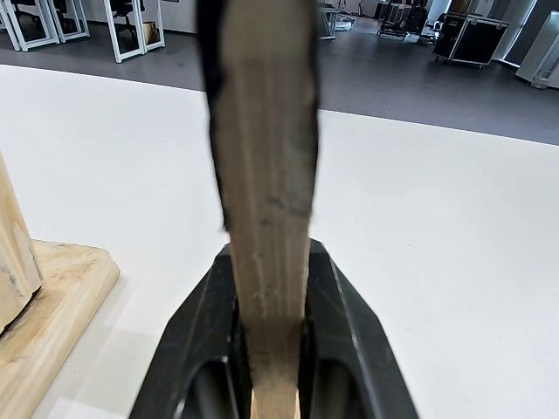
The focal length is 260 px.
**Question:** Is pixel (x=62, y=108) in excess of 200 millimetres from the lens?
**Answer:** Yes.

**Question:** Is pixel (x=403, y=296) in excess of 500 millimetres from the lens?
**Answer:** No.

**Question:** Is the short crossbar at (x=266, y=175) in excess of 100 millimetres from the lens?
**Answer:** No.

